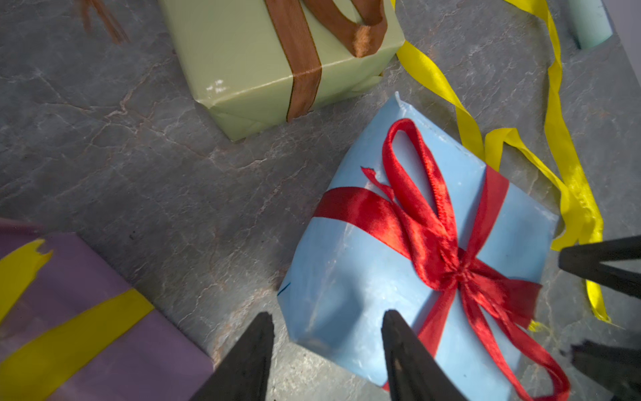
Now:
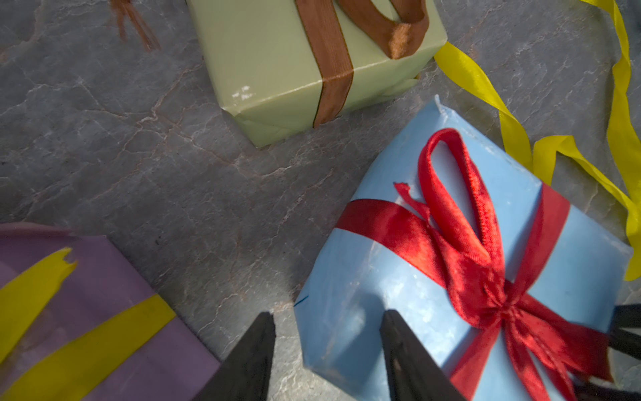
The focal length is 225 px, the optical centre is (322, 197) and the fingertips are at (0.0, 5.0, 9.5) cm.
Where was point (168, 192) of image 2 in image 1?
[141, 187]
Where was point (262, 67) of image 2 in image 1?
[235, 62]
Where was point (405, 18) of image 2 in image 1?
[366, 20]
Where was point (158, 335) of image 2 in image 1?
[137, 325]
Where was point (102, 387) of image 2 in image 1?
[85, 371]
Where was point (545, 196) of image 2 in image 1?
[488, 176]
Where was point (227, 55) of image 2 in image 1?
[200, 50]
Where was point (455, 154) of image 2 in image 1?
[413, 142]
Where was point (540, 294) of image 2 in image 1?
[486, 257]
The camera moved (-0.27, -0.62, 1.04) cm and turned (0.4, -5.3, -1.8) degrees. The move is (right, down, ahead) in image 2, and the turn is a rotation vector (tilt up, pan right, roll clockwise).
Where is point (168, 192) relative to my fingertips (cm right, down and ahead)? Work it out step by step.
Match in image 1: (141, 187)
Lens distortion: small
Corrected for the turn = (141, 187) rotated by (-0.4, 5.3, 1.8) degrees = (173, 184)
Shift in y = 184 - 192 = -8 px, too small to triangulate
Estimated depth: about 16.1 cm
Right of the camera = (x - centre x) * depth / focal length = (168 - 322) * 16.1 / 225 = -11.0 cm
Down from the camera = (y - centre y) * depth / focal length = (192 - 197) * 16.1 / 225 = -0.4 cm
Offset = (right, down, depth) - fingertips = (-11.0, -0.4, 16.1) - (0.0, 5.0, 9.5) = (-11.0, -5.4, 6.6) cm
Between the fingers? no
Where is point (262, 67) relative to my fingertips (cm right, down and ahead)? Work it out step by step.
Match in image 1: (235, 62)
Lens distortion: small
Corrected for the turn = (235, 62) rotated by (-0.4, 5.3, 1.8) degrees = (263, 66)
Shift in x = 263 - 262 = 1 px, too small to triangulate
Estimated depth: about 11.4 cm
Right of the camera: about -3.1 cm
Down from the camera: about -6.2 cm
Offset = (right, down, depth) - fingertips = (-3.1, -6.2, 11.4) - (0.0, 5.0, 9.5) = (-3.1, -11.2, 1.9) cm
Between the fingers? no
